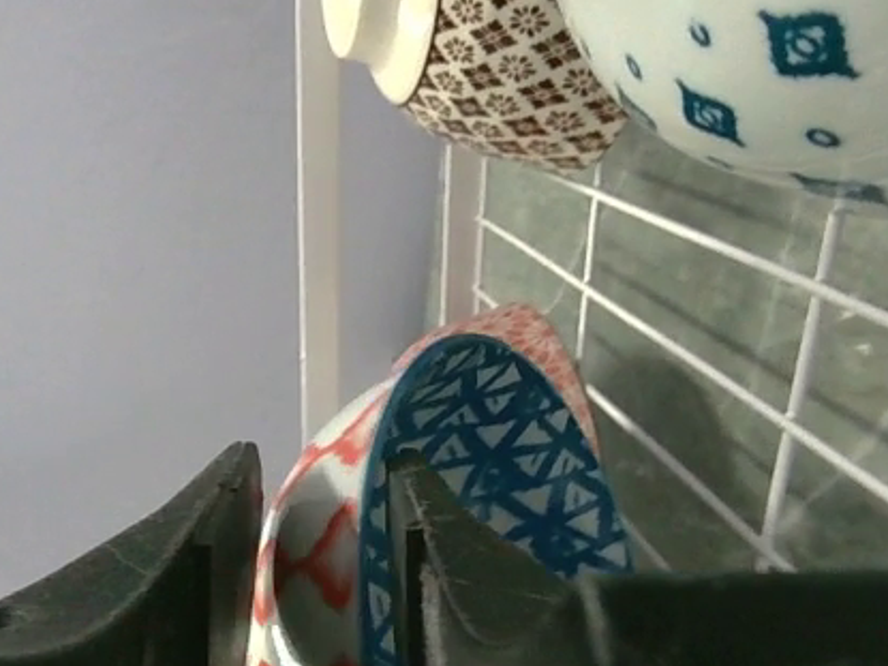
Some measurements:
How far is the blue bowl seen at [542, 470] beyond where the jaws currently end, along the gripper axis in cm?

3.1

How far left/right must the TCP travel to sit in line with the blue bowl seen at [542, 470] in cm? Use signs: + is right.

4.9

